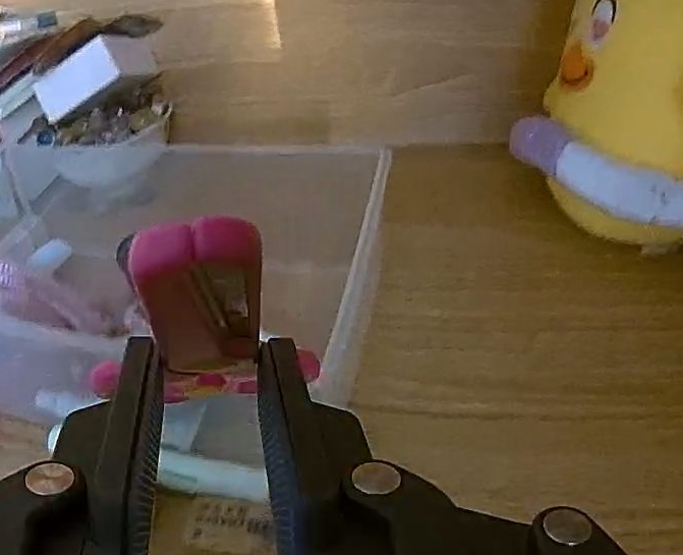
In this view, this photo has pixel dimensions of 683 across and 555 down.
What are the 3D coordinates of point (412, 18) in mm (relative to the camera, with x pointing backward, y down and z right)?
(-419, -179, 56)

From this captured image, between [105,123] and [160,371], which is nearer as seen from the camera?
[160,371]

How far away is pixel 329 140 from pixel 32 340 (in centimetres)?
31.4

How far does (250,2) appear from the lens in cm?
42.7

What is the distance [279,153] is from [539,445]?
0.20 metres

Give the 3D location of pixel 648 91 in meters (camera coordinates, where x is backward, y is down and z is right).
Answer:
(-0.276, -0.085, 0.156)

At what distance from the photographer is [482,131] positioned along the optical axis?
0.47 metres

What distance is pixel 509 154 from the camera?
0.46m

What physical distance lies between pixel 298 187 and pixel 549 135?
14.0 cm

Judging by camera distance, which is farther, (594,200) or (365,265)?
(594,200)

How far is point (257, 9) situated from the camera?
0.43m

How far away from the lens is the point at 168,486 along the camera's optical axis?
25.0 centimetres

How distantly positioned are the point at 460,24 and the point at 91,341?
33.3cm

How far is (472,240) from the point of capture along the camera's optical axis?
0.38m

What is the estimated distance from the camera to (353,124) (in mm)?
477

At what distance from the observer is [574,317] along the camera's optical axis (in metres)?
0.32

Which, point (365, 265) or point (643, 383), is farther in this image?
point (643, 383)
